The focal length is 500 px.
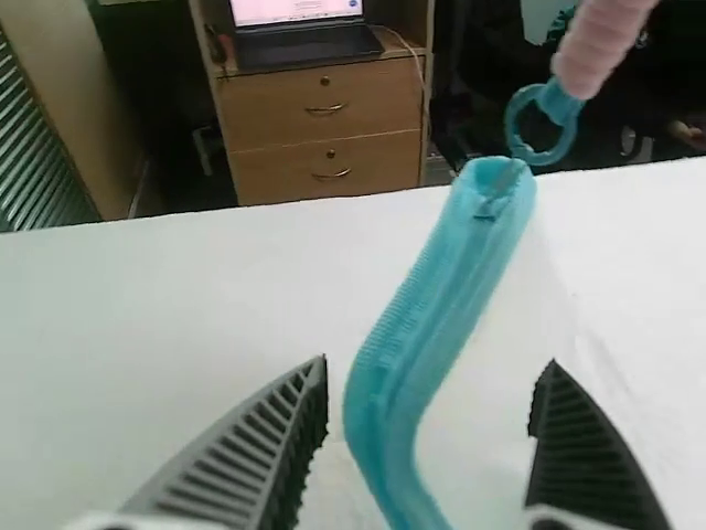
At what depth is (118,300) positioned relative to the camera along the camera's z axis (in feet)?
1.392

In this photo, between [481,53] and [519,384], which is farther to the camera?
[481,53]

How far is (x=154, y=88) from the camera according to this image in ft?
5.547

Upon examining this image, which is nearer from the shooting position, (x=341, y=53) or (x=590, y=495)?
(x=590, y=495)

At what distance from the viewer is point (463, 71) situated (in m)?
2.058

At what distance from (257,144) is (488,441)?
1077 mm

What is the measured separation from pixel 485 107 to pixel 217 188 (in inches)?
47.75

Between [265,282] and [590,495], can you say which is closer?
[590,495]

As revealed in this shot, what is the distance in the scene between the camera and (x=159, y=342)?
1.265 feet

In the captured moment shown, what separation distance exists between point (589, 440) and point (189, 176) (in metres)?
1.969

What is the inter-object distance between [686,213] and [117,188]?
122.1 cm

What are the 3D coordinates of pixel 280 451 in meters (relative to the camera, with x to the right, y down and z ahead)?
(-0.014, 0.036, 0.095)

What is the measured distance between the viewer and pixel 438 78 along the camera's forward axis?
2.066m

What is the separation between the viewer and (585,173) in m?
0.548

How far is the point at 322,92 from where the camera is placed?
1.206 m

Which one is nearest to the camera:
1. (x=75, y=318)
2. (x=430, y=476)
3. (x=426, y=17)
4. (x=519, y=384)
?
(x=430, y=476)

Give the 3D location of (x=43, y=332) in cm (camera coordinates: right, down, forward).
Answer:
(-24.7, 5.4, 39.8)

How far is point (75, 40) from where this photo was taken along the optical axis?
46.55 inches

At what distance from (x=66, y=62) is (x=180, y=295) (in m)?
0.971

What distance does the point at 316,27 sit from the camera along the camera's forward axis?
1.315 metres

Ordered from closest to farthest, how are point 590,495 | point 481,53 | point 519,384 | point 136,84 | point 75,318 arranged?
1. point 590,495
2. point 519,384
3. point 75,318
4. point 136,84
5. point 481,53

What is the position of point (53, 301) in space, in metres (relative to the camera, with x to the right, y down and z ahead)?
(-0.256, 0.032, 0.426)

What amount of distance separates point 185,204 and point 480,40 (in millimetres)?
1268
